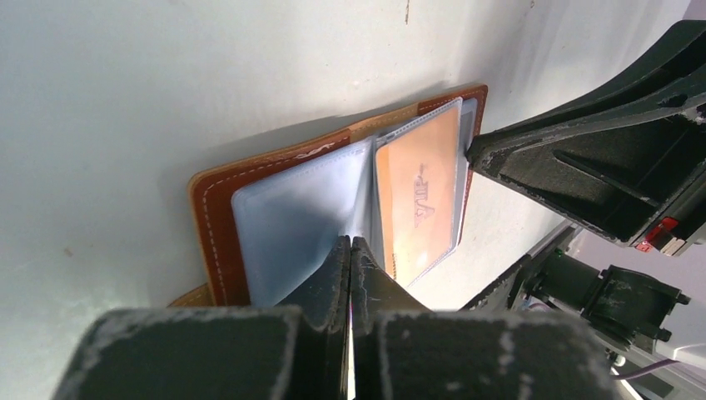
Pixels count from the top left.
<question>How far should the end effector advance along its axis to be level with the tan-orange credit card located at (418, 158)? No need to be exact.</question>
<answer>around 3 centimeters</answer>
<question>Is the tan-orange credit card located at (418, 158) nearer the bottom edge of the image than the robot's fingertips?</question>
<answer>no</answer>
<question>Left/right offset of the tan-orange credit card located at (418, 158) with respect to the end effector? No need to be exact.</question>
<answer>right 3 centimeters</answer>
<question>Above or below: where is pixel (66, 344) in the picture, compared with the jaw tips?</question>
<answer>below</answer>
